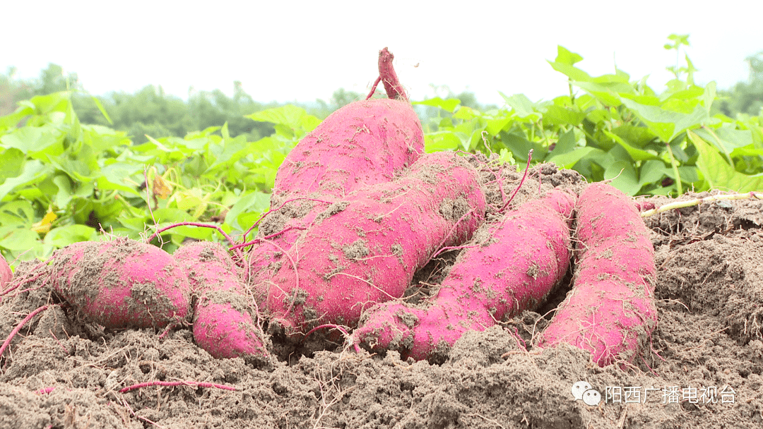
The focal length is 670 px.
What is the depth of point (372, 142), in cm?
55.1
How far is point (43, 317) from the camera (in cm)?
43.8
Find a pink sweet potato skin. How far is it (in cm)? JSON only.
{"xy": [482, 283], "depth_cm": 47.4}
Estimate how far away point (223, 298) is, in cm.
45.6
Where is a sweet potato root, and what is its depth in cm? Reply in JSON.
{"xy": [339, 167], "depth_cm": 54.0}
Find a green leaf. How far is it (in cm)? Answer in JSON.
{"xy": [668, 119], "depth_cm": 68.2}
